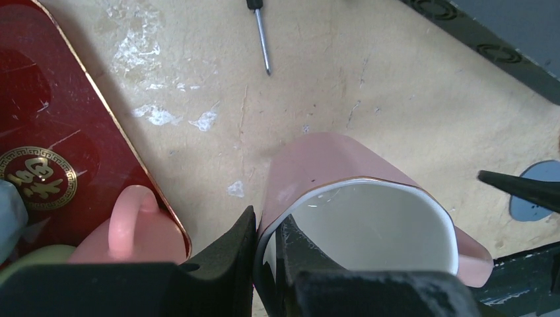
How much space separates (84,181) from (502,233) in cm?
47.6

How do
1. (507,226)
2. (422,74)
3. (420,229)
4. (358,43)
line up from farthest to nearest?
(507,226), (422,74), (358,43), (420,229)

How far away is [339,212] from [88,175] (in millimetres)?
203

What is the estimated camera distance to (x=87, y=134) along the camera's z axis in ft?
0.722

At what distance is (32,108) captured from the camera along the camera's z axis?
0.679 ft

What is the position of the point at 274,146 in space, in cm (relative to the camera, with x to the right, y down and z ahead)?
(-0.9, -1.3, 25.8)

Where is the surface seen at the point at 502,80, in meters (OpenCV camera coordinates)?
(0.221, -0.082, 0.284)

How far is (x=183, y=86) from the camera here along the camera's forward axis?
0.739 ft

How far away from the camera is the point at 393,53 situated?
25.1cm

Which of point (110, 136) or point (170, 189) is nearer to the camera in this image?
point (110, 136)

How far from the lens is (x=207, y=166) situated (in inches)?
9.92

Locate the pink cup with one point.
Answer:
(330,168)

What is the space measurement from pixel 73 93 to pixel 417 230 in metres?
0.246

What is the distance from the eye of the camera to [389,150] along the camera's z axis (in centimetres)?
28.6

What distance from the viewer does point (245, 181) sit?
0.870 ft

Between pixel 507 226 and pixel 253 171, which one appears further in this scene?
pixel 507 226

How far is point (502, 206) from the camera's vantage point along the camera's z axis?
348 millimetres

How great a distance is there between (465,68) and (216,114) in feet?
0.785
